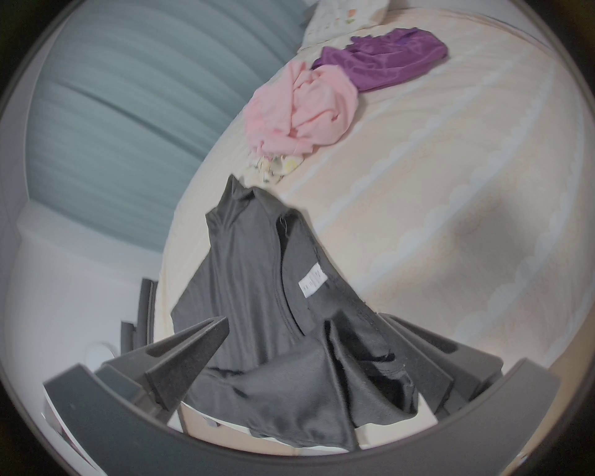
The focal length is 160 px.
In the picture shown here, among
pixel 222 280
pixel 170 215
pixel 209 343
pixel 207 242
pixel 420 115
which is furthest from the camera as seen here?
pixel 170 215

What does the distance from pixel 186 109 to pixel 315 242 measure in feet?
5.265

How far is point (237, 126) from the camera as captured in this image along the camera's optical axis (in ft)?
2.263

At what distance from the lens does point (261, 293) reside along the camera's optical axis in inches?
7.77

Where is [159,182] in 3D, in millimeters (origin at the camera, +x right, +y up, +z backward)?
(-1443, 589, -1305)

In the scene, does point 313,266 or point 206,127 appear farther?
point 206,127

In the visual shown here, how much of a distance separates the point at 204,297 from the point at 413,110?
18.49 inches

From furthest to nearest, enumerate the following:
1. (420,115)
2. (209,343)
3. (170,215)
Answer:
(170,215)
(420,115)
(209,343)

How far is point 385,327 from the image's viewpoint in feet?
0.243

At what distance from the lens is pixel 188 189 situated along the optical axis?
1.078 metres

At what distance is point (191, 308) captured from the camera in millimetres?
340

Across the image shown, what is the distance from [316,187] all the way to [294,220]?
0.165ft

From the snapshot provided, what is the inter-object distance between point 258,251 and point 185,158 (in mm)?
1635

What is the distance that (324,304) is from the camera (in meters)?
0.144

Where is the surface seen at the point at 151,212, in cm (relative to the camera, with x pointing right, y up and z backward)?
(-177.2, 31.4, -151.3)

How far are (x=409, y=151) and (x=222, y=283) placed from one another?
1.087 feet

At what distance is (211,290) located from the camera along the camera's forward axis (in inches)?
11.34

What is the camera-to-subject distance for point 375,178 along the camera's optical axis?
14.8cm

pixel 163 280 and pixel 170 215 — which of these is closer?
pixel 163 280

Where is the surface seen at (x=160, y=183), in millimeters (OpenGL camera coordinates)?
(-1445, 577, -1323)

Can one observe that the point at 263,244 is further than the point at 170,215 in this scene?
No

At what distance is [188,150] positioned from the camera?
3.935ft

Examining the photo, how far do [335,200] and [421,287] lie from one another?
11.9 cm
